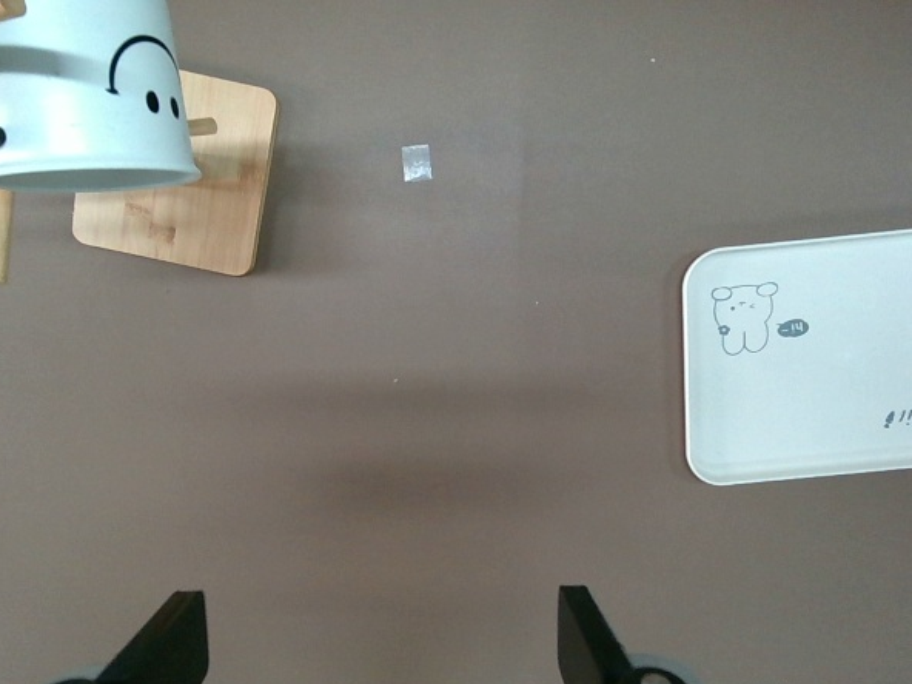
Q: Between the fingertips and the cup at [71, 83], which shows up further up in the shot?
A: In the shot, the cup at [71, 83] appears further up.
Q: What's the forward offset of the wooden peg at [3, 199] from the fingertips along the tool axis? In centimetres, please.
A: 14.6cm or so.
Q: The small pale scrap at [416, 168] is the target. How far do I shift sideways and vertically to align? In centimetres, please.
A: Move the gripper 0.3cm right and 21.1cm up.
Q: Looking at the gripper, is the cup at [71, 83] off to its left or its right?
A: The cup at [71, 83]? left.
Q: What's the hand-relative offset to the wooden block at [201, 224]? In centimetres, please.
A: To get to the wooden block at [201, 224]: 18.5cm left, 16.4cm up and 37.1cm forward.
